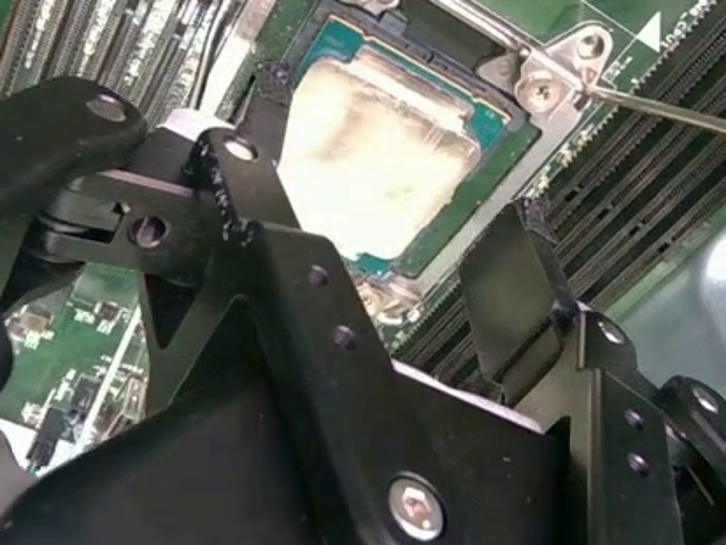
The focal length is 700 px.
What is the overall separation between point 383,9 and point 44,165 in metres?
0.078

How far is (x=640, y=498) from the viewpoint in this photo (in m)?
0.082

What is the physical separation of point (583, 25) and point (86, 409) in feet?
0.586

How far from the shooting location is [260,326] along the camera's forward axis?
0.083 meters

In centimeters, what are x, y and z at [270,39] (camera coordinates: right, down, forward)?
(-1.9, -4.8, 13.9)

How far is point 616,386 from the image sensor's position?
0.101m

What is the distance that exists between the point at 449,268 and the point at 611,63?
6.4 cm

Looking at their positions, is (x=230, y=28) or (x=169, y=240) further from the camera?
(x=230, y=28)

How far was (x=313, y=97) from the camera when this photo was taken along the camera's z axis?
141mm

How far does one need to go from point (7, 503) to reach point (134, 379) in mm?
156

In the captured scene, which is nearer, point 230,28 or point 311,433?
point 311,433

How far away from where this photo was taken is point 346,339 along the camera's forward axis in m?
0.080

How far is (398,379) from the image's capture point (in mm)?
78

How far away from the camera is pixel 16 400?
0.705 feet

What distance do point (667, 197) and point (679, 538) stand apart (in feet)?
0.349

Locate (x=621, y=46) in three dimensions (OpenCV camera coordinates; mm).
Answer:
(54, -47, 143)

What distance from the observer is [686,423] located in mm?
109

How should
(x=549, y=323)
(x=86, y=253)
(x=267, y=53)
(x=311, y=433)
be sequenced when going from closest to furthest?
(x=311, y=433), (x=86, y=253), (x=549, y=323), (x=267, y=53)

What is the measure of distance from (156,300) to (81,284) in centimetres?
9.2

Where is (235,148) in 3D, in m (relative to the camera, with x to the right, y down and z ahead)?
(-0.021, -0.020, 0.111)

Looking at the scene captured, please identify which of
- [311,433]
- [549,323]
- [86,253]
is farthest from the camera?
[549,323]

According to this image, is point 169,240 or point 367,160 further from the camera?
point 367,160

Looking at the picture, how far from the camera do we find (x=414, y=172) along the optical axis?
6.03 inches
